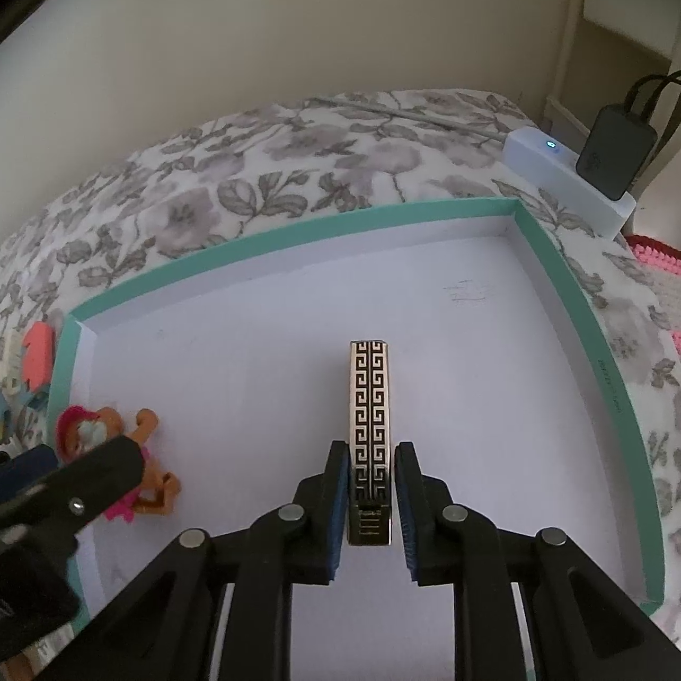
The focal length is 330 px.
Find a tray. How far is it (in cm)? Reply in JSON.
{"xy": [231, 339], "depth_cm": 15.9}
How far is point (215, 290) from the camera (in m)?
0.17
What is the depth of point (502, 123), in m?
0.25
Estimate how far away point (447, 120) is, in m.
0.25
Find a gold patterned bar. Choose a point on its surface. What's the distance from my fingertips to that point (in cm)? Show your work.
Where the fingertips would meet: pixel (371, 455), depth ≈ 12.9 cm
Gold patterned bar: pixel (369, 502), depth ≈ 10.9 cm
Ahead = object depth - fingertip depth = 10.9 - 12.9 = -2.0 cm
Right of the fingertips ≈ -0.1 cm
Down from the fingertips ≈ 1.2 cm
Total distance = sqrt(ahead^2 + right^2 + down^2) = sqrt((-2.0)^2 + (-0.1)^2 + 1.2^2) = 2.3 cm
